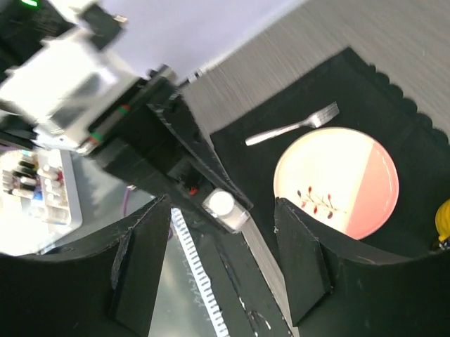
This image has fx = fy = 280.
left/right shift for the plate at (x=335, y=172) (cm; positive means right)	20
